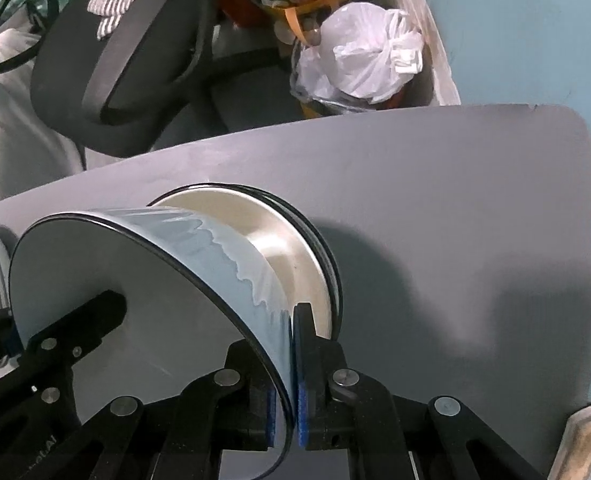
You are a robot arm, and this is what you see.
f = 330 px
1. Which is nearest the camera out of the bowl seen at 188,340 and the spot at pixel 439,103?
The bowl seen at 188,340.
2. How far does the camera sit from the spot at pixel 347,190?
7.7 inches.
3. Out of the spot at pixel 531,68 and the spot at pixel 412,111, which one is the farther away?
The spot at pixel 531,68.
